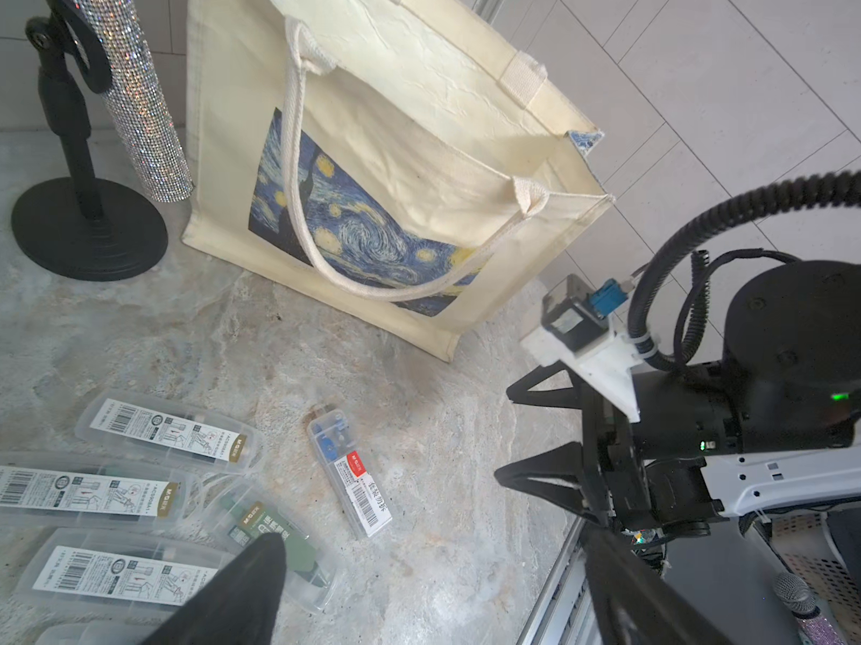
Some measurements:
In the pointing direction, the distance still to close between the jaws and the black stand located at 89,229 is 11 in.
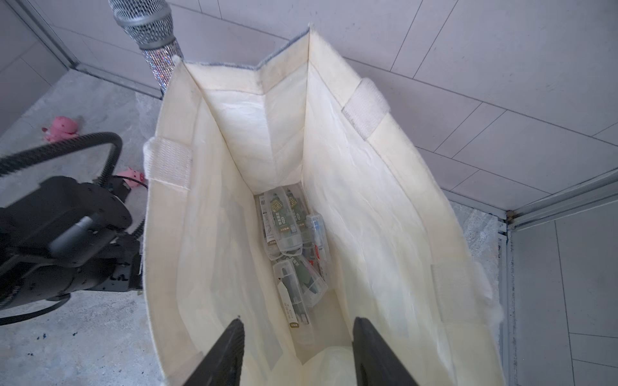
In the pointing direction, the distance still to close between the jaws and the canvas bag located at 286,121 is 9 in.
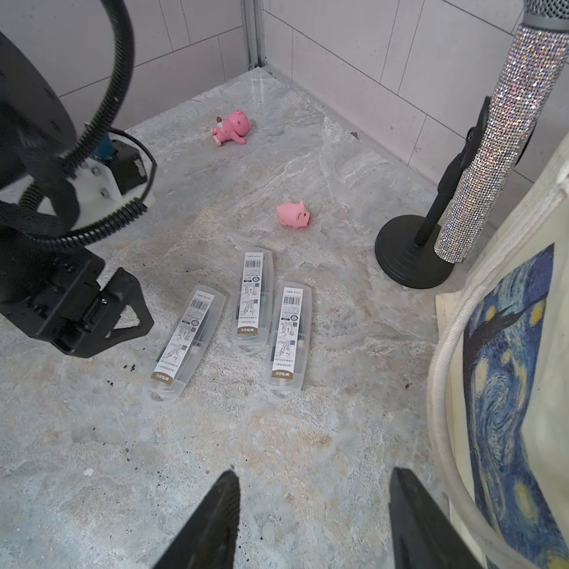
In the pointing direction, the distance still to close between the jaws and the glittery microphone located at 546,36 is 8 in.
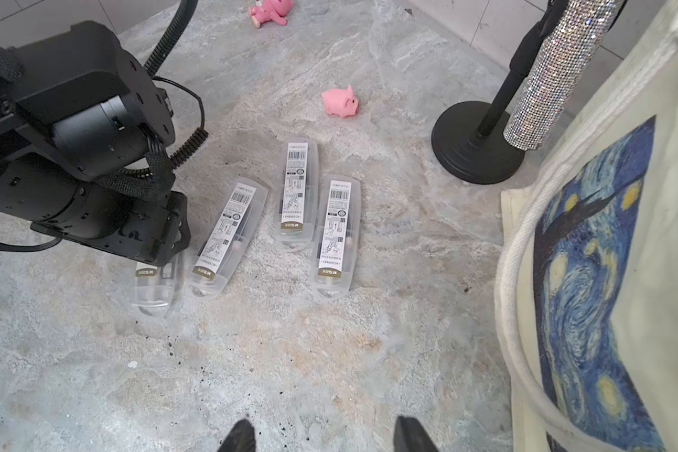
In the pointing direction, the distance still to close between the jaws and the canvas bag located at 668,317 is 2 in.
